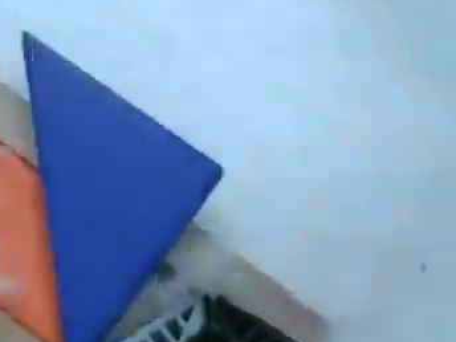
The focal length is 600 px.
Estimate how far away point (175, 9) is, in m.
0.12
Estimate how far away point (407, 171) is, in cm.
11.9
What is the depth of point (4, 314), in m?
0.11
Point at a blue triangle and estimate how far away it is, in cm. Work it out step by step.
Position in the image: (127, 183)
Opposite edges: (47, 203), (219, 179)
Size in the image = sqrt((219 - 47)**2 + (203 - 179)**2) = 174 px
True size ~ 3.2 cm
Depth = focal length * true size / size in the image = 600 * 3.2 / 174 = 11.0 cm
